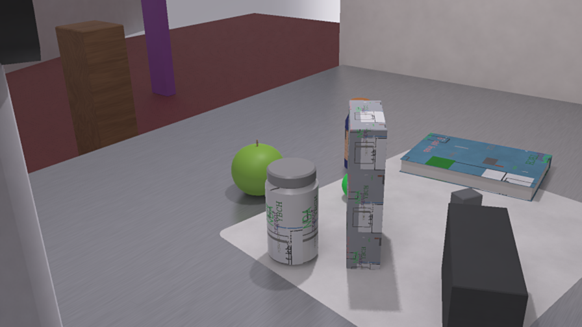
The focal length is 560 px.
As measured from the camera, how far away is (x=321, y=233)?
0.713 metres

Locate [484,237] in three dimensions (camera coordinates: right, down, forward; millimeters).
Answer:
(186, 71, 534)

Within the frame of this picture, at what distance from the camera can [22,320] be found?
223 millimetres

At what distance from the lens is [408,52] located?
4.571 ft

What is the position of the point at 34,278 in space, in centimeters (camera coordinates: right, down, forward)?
(-10.5, 4.7, 22.9)

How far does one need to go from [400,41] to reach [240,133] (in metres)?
0.568

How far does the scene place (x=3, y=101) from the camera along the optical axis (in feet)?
0.700

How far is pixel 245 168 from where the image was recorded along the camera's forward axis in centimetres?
77.5

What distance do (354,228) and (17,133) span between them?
0.440 meters

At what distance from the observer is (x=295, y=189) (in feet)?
1.985

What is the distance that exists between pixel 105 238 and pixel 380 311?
36.2 cm

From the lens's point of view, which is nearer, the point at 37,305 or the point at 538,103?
the point at 37,305

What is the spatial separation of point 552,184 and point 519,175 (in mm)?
63

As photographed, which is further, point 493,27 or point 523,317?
point 493,27

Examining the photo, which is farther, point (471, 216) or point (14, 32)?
point (471, 216)

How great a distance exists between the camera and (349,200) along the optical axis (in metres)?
0.603

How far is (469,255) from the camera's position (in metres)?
0.506
